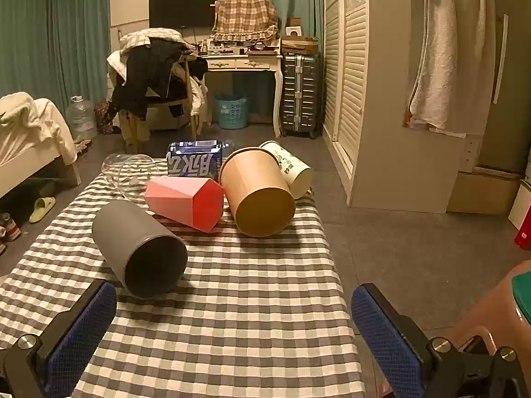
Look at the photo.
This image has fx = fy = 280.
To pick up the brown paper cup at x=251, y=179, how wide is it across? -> Probably around 7.1cm.
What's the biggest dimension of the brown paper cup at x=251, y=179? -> 11.6cm end to end.
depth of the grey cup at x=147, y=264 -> It's about 29.1cm away.
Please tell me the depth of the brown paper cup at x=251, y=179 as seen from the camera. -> That's 32.0cm.
